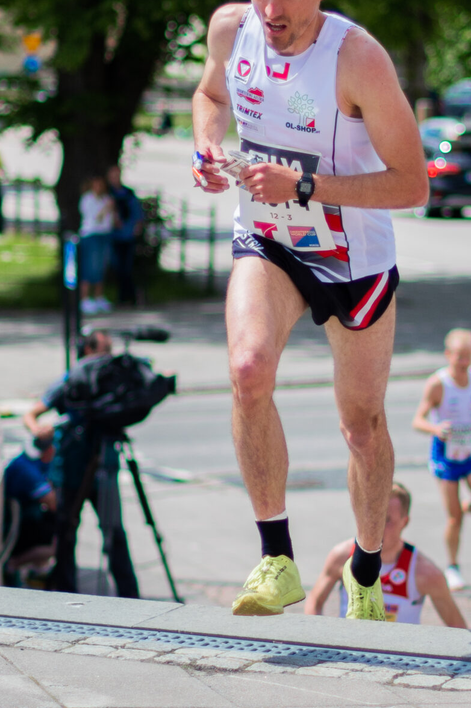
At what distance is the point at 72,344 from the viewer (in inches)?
784

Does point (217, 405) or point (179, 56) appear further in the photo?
point (179, 56)

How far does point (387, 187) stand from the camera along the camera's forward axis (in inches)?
192

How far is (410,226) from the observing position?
115 feet

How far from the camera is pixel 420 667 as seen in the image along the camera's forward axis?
16.9 feet

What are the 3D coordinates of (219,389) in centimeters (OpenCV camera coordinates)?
(-16, 35, 1799)

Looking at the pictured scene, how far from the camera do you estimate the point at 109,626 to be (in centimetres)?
547

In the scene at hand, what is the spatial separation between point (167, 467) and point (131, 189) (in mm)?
9617

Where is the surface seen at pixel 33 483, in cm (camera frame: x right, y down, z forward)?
(-118, 75, 1063)

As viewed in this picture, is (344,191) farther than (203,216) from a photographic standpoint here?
No

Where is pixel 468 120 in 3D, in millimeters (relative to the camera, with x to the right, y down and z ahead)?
(6030, -6015, 45805)

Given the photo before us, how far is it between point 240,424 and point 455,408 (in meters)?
6.50

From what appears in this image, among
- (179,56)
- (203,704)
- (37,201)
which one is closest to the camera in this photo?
(203,704)

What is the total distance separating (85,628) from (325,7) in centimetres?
1540

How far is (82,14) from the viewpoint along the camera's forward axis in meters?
20.1

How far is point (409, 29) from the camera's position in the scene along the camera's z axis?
22058mm

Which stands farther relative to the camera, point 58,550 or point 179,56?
point 179,56

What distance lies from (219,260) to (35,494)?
18.1m

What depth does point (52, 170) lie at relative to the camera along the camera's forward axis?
5065 cm

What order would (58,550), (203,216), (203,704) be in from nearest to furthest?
(203,704), (58,550), (203,216)

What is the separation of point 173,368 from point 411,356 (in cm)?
268

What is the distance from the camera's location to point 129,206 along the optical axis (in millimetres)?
22911

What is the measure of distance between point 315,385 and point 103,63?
6881 mm
